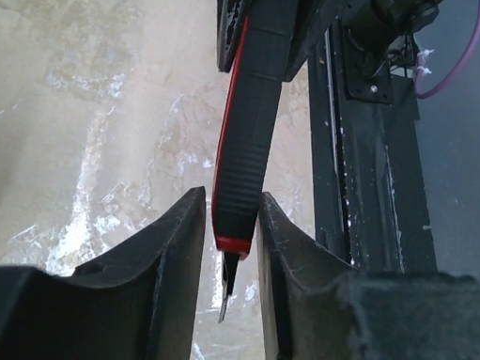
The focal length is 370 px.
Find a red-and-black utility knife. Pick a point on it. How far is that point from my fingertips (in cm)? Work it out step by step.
Where the fingertips would meet: pixel (230, 198), depth ≈ 14.8 cm
Red-and-black utility knife: pixel (264, 49), depth ≈ 12.6 cm
Forward = object depth − fingertip depth = 12.6 − 14.8 = -2.2 cm
Right of the fingertips ≈ 1.3 cm
Down from the fingertips ≈ -5.5 cm
Straight-line distance = √(forward² + right² + down²) = √((-2.2)² + 1.3² + (-5.5)²) = 6.1 cm
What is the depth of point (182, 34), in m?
0.435
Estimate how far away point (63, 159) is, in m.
0.342
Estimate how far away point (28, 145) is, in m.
0.336
